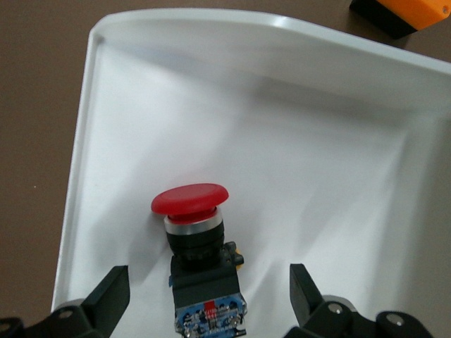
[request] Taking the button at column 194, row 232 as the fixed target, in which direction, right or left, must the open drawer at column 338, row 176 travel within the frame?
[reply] left
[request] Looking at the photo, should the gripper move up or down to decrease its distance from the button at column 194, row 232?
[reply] up
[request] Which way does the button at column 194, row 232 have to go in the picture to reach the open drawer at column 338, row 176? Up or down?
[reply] up
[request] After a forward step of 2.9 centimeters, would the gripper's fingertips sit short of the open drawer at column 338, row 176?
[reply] No
